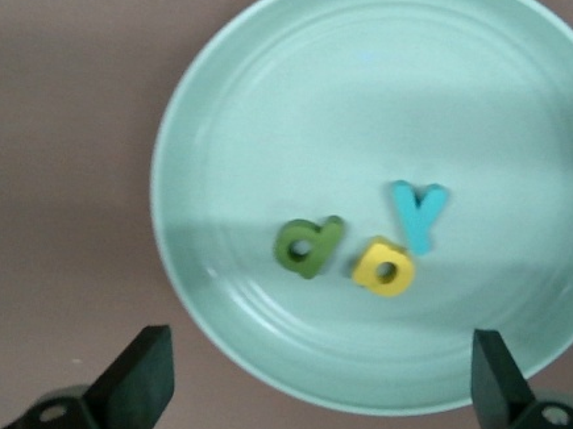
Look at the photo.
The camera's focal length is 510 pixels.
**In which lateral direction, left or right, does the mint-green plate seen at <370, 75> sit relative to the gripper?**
Right.

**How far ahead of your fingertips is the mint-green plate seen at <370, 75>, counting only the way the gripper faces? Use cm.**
6.1 centimetres.

